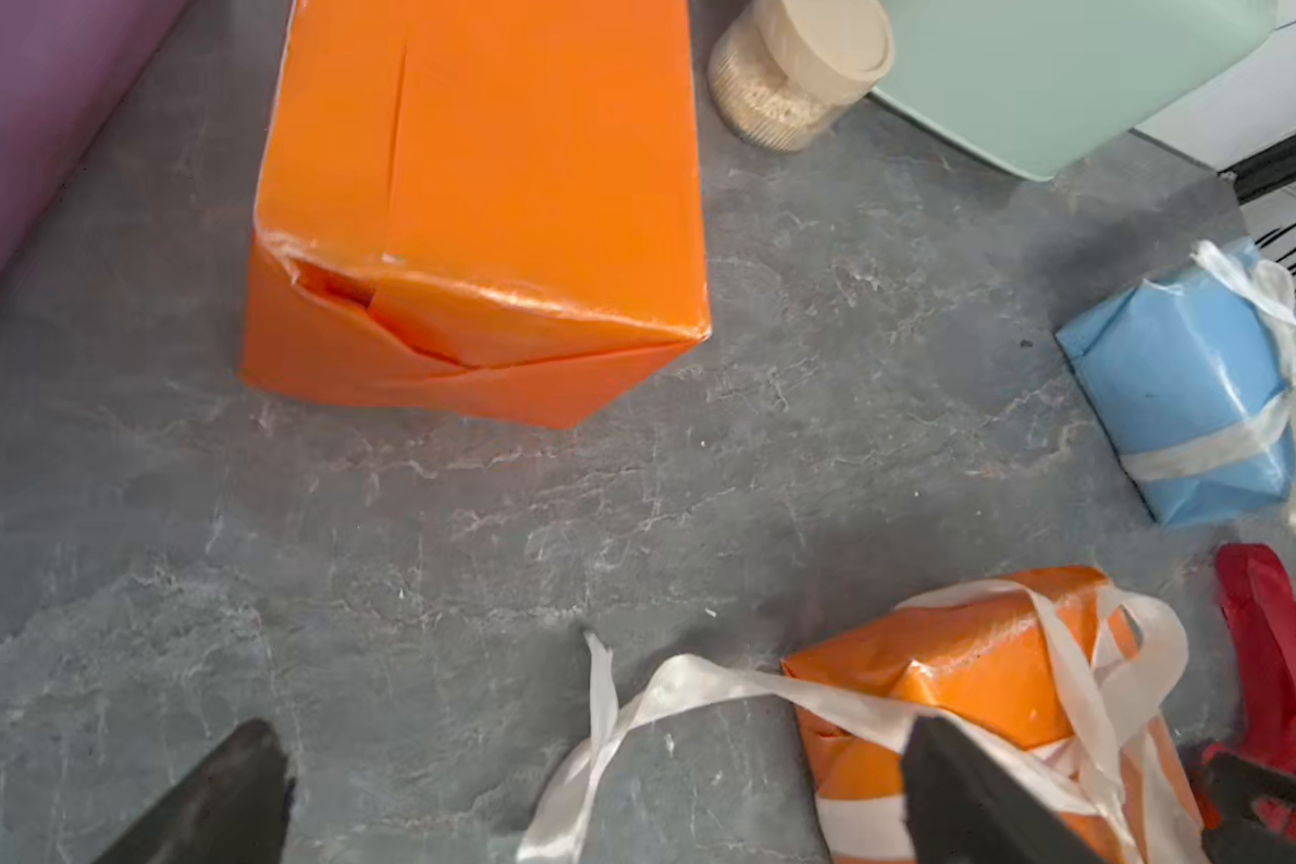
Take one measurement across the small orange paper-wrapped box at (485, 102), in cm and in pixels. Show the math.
Physical size ~ 13.7 cm
Edges: (279, 81), (694, 125)
Size in the image = sqrt((694 - 279)**2 + (125 - 81)**2) = 417 px
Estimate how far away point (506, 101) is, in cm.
23.2
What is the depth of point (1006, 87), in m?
0.46
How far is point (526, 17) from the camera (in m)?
0.25
